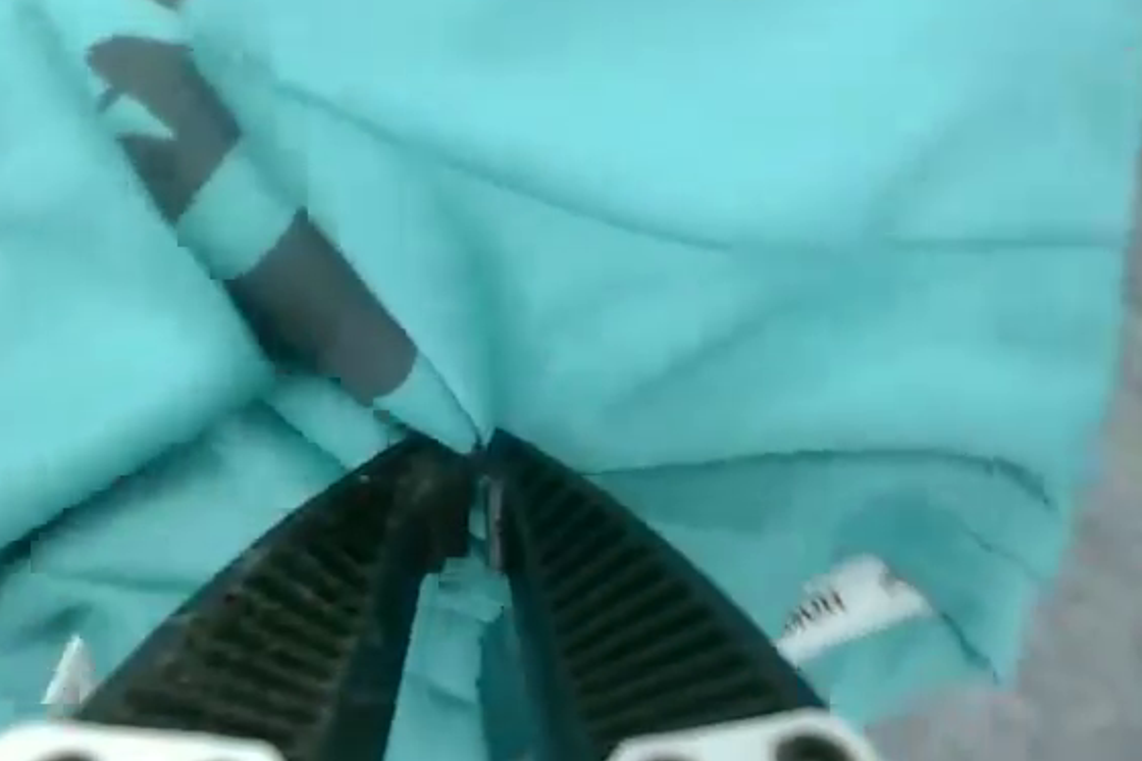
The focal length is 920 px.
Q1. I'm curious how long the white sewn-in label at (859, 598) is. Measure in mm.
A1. Approximately 19 mm

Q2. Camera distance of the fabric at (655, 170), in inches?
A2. Approximately 4.7 in

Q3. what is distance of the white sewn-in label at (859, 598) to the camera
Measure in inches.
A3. Approximately 5.5 in

